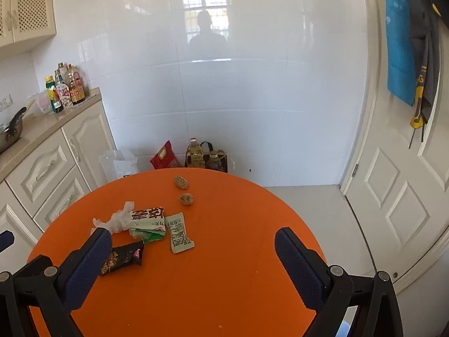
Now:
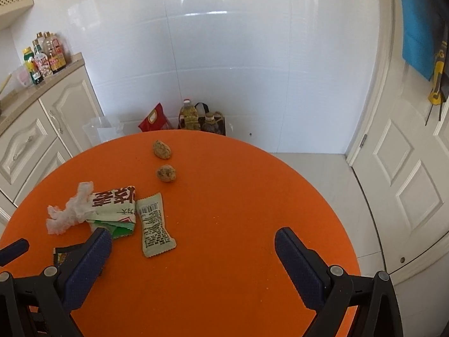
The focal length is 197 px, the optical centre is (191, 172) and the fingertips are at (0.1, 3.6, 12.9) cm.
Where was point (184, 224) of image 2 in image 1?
[200, 232]
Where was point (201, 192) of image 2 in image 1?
[211, 212]
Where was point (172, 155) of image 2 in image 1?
[189, 186]
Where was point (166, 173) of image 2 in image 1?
[187, 198]
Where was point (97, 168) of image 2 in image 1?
[130, 193]
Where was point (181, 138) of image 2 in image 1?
[195, 174]
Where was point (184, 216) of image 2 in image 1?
[200, 227]
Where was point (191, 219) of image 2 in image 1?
[205, 229]
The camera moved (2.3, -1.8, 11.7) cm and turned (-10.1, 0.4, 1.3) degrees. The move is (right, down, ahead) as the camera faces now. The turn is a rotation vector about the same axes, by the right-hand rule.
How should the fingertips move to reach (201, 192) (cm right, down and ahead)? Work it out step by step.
Same point in image 1: (211, 212)
Lens distortion: small
With the camera's turn undone = (211, 212) rotated by (10.1, -0.4, -1.3) degrees = (210, 176)
Parallax in y = 176 - 192 = -16 px
Pixels from centre = 176 - 172 = 4 px
Depth = (focal length × move down - pixels from centre × move ahead) / parallax = (197 × (-1.8) - 4 × 11.7) / (-16) = (-354.6 - 46.8) / (-16) = -401.4 / (-16) = 25.1 cm
Right of the camera = (x - centre x) × depth / focal length = (201 - 191) × 25.1 / 197 = 1.3 cm
Down from the camera = (y - centre y) × depth / focal length = (192 - 172) × 25.1 / 197 = 2.5 cm
Offset = (right, down, depth) - fingertips = (1.3, 2.5, 25.1) - (0.1, 3.6, 12.9) = (1.2, -1.1, 12.2) cm
Would closing now pinch that exact spot? no
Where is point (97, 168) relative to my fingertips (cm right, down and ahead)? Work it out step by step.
Same point in image 1: (130, 193)
Lens distortion: too large to triangulate
Estimated depth ≈ 32.2 cm
Right of the camera ≈ -16.6 cm
Down from the camera ≈ -0.8 cm
Offset = (right, down, depth) - fingertips = (-16.6, -0.8, 32.2) - (0.1, 3.6, 12.9) = (-16.7, -4.4, 19.3) cm
Would closing now pinch that exact spot? no
